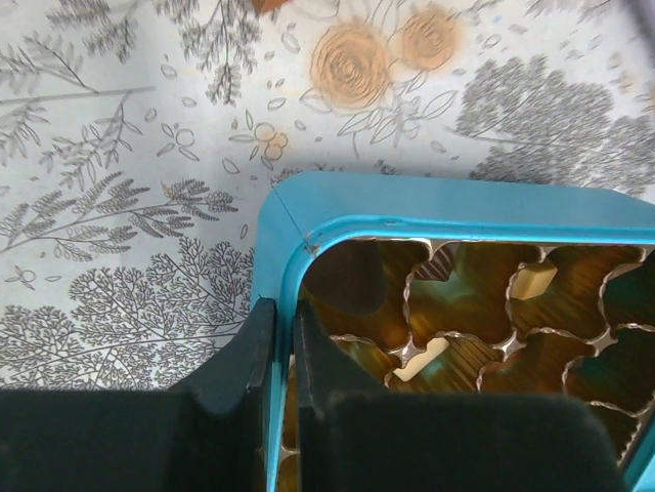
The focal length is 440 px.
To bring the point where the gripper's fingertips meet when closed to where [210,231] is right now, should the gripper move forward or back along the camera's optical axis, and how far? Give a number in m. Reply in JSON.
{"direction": "forward", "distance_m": 0.060}

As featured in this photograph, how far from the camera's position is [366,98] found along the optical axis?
214mm

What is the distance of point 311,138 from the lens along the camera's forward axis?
212mm

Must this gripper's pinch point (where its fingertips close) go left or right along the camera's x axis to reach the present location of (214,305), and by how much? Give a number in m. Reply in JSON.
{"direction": "left", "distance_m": 0.042}

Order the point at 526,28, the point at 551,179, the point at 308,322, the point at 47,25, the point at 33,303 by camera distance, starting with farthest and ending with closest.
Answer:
the point at 551,179, the point at 526,28, the point at 33,303, the point at 47,25, the point at 308,322

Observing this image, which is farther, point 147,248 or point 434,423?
point 147,248

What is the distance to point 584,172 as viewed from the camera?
0.834 feet

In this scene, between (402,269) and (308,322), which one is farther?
(402,269)

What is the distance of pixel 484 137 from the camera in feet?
0.77

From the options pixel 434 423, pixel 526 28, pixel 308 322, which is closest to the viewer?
pixel 434 423

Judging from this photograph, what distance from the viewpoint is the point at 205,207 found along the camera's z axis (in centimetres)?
20.6

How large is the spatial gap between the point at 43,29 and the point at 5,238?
0.09 meters

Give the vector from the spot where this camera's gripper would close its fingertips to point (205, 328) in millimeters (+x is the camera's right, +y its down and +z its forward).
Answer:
(-48, 21, 70)

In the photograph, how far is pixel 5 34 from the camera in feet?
0.56

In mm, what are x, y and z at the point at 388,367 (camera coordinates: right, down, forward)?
(27, 55, 202)

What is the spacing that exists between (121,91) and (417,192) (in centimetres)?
13.4

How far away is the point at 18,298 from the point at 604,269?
0.26 m

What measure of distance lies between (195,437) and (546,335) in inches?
8.12

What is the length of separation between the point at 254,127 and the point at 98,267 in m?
0.10

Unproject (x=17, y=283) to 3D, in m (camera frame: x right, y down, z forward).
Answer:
(-0.143, 0.017, 0.191)

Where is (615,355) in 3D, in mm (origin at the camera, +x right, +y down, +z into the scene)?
(122, 46, 195)

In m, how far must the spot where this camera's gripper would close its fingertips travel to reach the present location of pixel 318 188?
0.05

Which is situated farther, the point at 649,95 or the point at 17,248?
the point at 649,95

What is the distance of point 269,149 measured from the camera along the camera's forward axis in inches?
8.17

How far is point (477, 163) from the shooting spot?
9.31 inches

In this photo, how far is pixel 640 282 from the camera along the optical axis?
18.7 cm

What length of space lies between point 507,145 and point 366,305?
0.12 meters
